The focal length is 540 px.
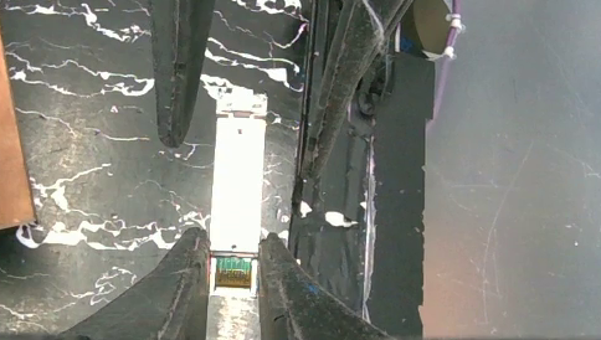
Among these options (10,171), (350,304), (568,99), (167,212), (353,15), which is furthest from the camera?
(568,99)

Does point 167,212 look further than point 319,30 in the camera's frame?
No

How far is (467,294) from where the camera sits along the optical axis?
50.1cm

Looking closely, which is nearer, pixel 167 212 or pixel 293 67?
pixel 167 212

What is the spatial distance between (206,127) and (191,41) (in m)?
0.33

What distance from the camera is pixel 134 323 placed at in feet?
0.26

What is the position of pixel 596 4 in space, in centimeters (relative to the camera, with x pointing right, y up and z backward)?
(34.2, 19.3, -66.4)

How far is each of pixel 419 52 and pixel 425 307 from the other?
250mm

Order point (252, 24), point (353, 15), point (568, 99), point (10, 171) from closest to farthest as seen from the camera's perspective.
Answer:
1. point (353, 15)
2. point (10, 171)
3. point (252, 24)
4. point (568, 99)

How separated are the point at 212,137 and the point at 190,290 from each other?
0.37m

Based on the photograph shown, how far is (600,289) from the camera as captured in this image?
553mm

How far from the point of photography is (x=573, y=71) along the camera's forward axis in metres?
0.62

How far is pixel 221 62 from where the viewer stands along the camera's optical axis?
48.5 cm

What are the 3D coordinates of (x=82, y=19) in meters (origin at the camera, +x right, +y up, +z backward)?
(-0.191, 0.132, -0.452)

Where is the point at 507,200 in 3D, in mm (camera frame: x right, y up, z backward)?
(199, -30, -545)

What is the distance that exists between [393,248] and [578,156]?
244mm

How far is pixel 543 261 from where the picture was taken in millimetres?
539

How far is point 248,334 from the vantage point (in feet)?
1.40

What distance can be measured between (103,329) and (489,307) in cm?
48.4

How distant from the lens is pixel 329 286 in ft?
1.51

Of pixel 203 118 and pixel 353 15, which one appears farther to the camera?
pixel 203 118

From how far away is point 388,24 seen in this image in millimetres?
128

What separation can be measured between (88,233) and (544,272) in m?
0.42
